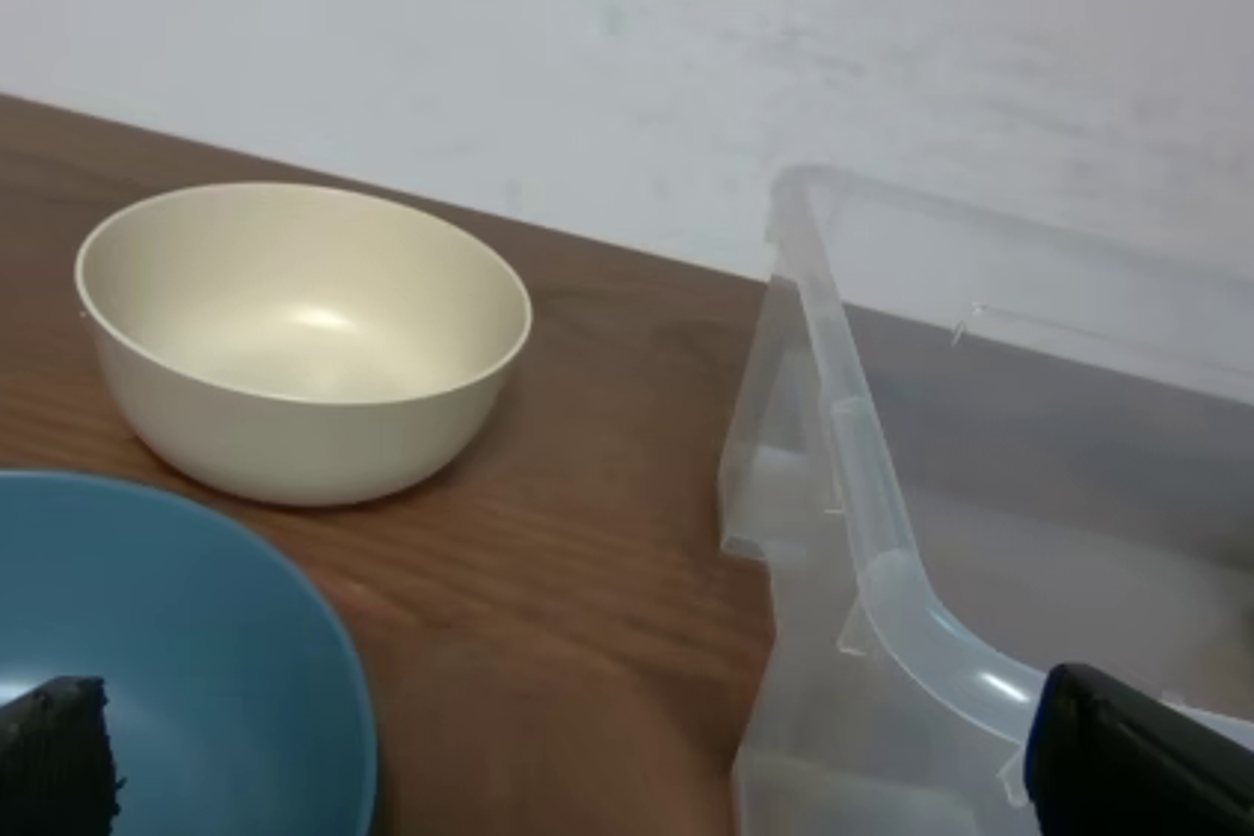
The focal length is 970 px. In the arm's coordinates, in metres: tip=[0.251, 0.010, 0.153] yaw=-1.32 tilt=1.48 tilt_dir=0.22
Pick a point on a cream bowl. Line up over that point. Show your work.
Cream bowl: at (312, 321)
Spot straight below the gripper: below the picture
Offset right in the picture ≈ -0.074 m
Offset up in the picture ≈ 0.323 m
Picture right, in the arm's axes = (cos(yaw), sin(yaw)) = (cos(-1.32), sin(-1.32)) = (0.248, -0.969)
Picture up, in the arm's axes = (-sin(yaw), cos(yaw)) = (0.969, 0.248)
Move = offset right × picture right + offset up × picture up = -0.074 × (0.248, -0.969) + 0.323 × (0.969, 0.248) = (0.295, 0.152) m
New position = tip + move = (0.251, 0.010) + (0.295, 0.152) = (0.546, 0.162) m
Distance to move = √(0.295² + 0.152²) = 0.332 m
Lined up to begin with (within 0.02 m)? 0.332 ≥ 0.02, so no
